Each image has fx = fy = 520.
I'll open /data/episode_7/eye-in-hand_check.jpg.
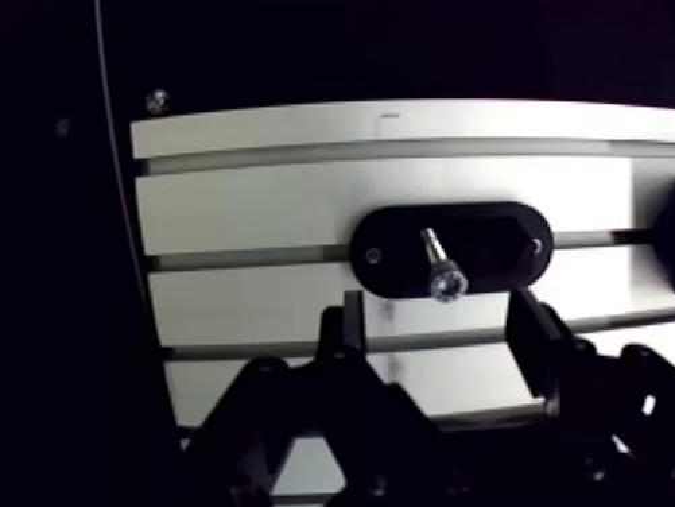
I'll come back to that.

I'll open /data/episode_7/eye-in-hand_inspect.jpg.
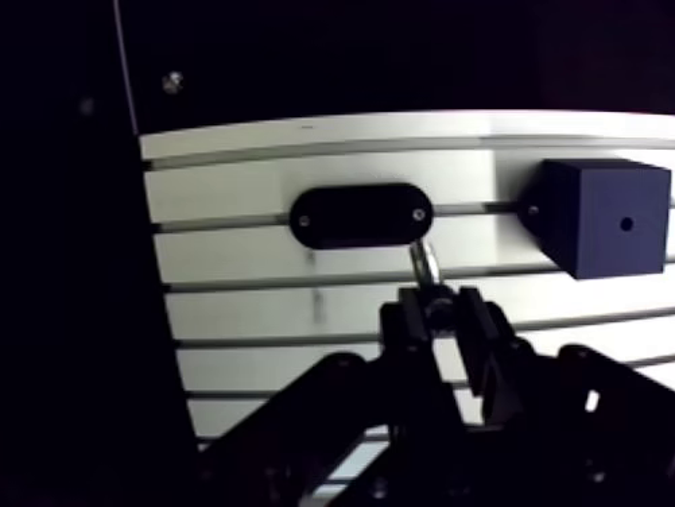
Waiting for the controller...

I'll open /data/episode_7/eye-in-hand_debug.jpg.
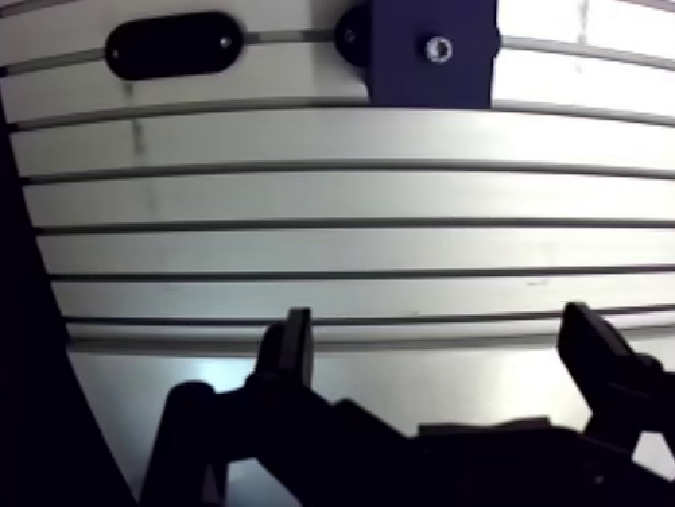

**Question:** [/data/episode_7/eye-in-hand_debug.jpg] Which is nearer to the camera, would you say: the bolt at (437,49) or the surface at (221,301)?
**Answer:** The bolt at (437,49)

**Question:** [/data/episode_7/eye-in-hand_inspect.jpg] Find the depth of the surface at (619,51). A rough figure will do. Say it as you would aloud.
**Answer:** Three hundred forty-two millimetres

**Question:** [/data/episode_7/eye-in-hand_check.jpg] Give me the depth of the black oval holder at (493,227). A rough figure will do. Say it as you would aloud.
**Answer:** Two hundred forty-six millimetres

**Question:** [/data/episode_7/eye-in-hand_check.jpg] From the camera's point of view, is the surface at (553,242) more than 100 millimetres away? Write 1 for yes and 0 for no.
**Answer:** 1

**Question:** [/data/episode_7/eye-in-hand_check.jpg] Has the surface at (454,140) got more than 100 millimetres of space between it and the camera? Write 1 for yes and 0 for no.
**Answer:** 1

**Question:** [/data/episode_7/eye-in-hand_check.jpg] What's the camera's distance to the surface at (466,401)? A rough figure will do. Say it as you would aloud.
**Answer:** Two hundred seventy-five millimetres

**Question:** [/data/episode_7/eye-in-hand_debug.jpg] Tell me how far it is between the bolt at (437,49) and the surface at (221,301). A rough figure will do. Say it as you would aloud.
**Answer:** Two hundred eighty-nine millimetres

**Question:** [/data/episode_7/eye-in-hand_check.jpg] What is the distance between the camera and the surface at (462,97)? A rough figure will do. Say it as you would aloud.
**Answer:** Two hundred forty-six millimetres

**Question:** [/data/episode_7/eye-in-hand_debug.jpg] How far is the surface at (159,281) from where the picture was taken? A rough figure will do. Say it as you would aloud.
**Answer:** Four hundred forty-eight millimetres

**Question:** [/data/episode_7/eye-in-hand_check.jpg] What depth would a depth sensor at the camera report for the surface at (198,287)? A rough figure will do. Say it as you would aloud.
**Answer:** Two hundred sixty millimetres

